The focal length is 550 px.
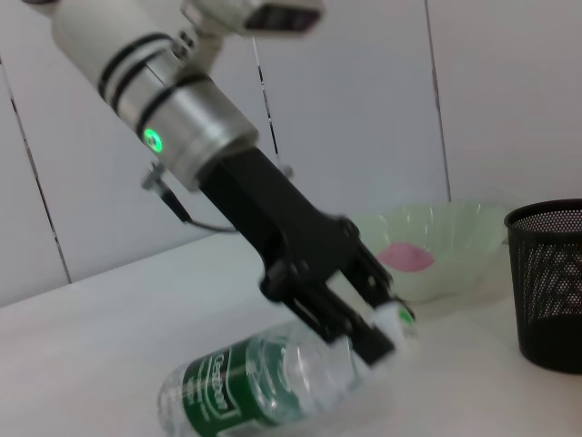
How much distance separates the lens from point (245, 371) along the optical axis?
33.9cm

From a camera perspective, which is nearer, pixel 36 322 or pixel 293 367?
pixel 293 367

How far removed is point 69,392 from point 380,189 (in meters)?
0.51

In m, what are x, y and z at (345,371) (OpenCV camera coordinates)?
(0.028, 0.088, 0.321)

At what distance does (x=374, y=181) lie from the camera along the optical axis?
832mm

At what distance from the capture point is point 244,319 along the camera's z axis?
23.32 inches

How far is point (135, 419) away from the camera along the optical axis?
43.8cm

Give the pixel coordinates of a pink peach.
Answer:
(406, 257)

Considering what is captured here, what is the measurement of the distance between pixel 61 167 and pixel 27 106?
99 millimetres

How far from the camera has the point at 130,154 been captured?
0.90 meters

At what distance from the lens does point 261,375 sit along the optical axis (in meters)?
0.34

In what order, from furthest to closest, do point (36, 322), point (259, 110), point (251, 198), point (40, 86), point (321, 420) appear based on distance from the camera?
1. point (259, 110)
2. point (40, 86)
3. point (36, 322)
4. point (321, 420)
5. point (251, 198)

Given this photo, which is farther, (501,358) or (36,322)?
(36,322)

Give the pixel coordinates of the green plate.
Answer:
[455,241]

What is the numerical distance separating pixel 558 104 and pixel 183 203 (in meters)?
0.61

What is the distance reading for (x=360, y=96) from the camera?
801 millimetres

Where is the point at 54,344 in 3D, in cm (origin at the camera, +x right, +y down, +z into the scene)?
(-27.4, 14.1, 62.7)

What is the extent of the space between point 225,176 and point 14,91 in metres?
0.62

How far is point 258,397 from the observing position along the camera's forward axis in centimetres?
33.3
